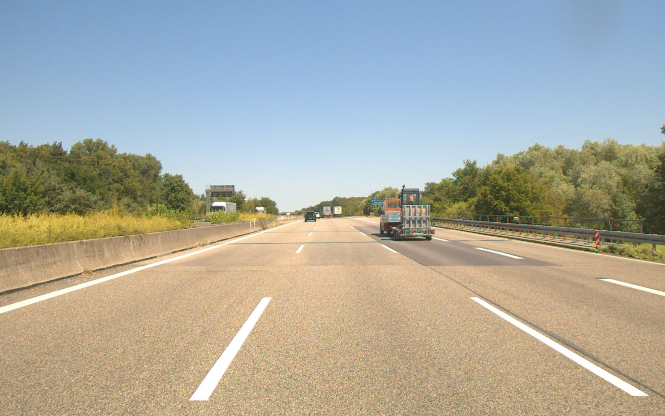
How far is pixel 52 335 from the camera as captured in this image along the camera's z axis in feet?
25.1

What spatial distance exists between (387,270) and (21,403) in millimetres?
11854

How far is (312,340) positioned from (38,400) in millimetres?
3205

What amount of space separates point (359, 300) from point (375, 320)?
1803 millimetres

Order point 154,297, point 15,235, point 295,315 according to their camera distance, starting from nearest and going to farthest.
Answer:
point 295,315 → point 154,297 → point 15,235

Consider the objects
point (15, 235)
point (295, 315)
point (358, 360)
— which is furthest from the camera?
point (15, 235)

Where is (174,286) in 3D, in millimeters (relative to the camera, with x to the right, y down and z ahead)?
(-3312, 1558, 12791)

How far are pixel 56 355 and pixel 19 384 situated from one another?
1.04 metres

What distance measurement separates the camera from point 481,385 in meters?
5.48

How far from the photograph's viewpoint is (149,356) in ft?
21.6

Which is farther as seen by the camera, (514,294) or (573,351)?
(514,294)

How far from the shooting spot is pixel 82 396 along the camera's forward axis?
5199 mm

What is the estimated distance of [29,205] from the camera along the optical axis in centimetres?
7264

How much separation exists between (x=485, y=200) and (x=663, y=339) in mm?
51072

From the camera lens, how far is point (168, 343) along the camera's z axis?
726cm

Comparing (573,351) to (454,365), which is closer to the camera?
(454,365)

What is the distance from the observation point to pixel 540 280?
44.4 ft

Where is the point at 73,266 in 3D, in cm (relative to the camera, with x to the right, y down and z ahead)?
(-612, 132, 1449)

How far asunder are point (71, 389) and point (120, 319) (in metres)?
3.62

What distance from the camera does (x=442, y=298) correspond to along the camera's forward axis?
35.8 ft

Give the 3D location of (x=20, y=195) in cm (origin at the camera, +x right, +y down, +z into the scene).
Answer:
(-3661, -136, 7210)

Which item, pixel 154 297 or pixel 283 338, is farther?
pixel 154 297

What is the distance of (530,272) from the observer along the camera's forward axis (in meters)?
15.5
